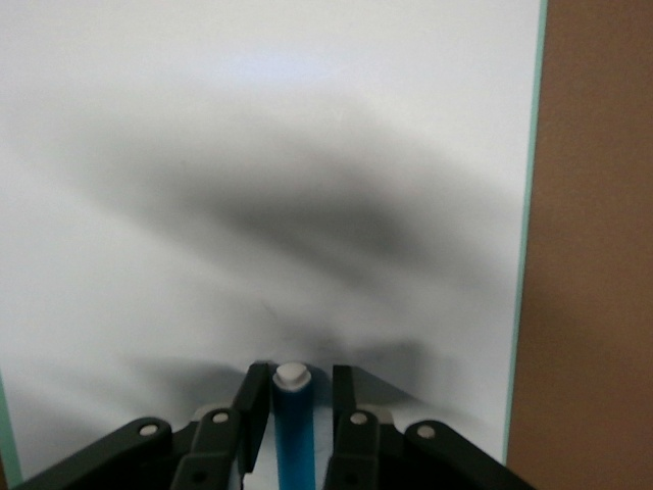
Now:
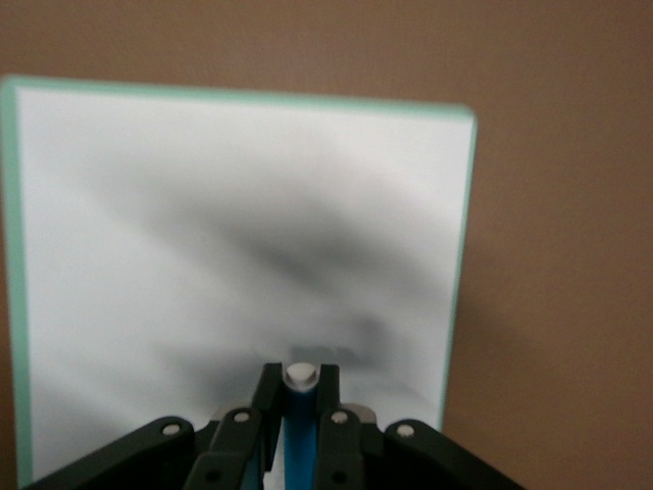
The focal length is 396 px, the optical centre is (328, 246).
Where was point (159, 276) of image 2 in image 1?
[135, 220]
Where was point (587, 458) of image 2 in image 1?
out of view
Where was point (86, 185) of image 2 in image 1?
[23, 107]
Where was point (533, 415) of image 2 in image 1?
[633, 364]
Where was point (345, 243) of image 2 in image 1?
[372, 154]
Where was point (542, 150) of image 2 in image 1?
out of view
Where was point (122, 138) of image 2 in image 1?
[60, 36]
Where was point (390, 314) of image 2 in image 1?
[439, 246]
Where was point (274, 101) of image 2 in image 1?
out of view
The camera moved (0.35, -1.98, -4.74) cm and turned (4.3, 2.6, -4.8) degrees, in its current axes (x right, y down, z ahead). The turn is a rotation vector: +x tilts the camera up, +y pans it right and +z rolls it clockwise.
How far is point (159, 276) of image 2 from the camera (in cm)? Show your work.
In image 1: (135, 220)
Lens distortion: small
Without the rotation = (135, 220) rotated by (-4.3, -2.6, 4.8) degrees = (115, 232)
Parallax in x = 115 - 159 = -44 px
Pixels from centre = 115 - 328 = -213 px
Depth = (focal length * move right - pixels from centre * move ahead) / parallax = (396 * 0.35 - (-213) * (-4.74)) / (-44) = (138.6 - 1009.62) / (-44) = -871.02 / (-44) = 19.8 cm
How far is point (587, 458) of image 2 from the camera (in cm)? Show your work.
In image 1: out of view, so can't triangulate
Estimated depth ≈ 21.2 cm
